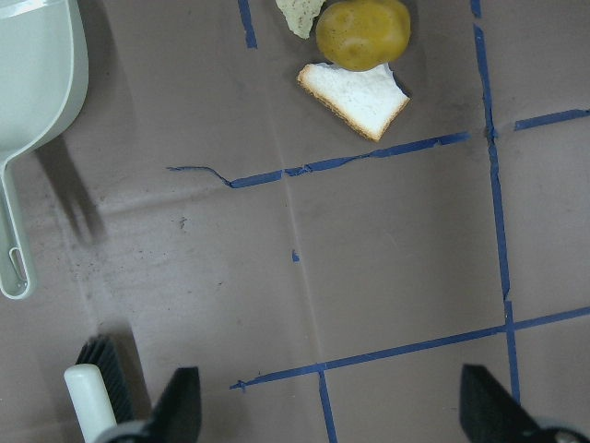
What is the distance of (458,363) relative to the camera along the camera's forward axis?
1.743 ft

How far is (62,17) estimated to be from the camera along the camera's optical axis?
1.411 feet

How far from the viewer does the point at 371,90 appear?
44.7cm

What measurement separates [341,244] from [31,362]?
0.394 metres

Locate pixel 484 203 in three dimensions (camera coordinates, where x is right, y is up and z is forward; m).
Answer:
(0.215, 0.021, 0.492)

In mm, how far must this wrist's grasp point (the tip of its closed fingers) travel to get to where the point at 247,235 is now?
337

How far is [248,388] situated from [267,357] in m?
0.047

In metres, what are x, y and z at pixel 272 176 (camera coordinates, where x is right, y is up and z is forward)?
(-0.027, 0.050, 0.475)

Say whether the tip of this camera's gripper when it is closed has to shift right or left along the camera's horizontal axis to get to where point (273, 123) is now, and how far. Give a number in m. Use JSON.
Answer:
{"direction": "left", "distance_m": 0.037}

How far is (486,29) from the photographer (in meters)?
0.453

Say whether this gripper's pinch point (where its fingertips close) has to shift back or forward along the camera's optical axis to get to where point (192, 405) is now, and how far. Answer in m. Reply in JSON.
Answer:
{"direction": "back", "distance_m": 0.025}

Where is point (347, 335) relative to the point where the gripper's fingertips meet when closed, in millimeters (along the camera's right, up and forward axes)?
(49, -80, 357)

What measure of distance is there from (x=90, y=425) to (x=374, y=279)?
0.352 meters

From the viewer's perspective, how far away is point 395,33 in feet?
1.312

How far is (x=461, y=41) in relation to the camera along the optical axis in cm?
45.5

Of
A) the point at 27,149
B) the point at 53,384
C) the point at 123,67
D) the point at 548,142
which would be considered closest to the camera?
the point at 27,149

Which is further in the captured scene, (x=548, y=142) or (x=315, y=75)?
(x=548, y=142)

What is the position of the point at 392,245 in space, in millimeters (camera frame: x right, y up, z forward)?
(110, -27, 497)

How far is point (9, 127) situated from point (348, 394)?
19.32 inches

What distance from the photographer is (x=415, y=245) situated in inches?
19.61

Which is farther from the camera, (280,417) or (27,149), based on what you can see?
(280,417)

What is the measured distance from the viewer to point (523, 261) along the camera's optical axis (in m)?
0.507

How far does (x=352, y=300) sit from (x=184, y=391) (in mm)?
396

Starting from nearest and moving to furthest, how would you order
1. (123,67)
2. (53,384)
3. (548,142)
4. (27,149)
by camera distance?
(27,149) → (123,67) → (548,142) → (53,384)

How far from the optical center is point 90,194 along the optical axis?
0.471 m

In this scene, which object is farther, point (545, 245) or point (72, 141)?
point (545, 245)

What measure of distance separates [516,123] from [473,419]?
1.392 feet
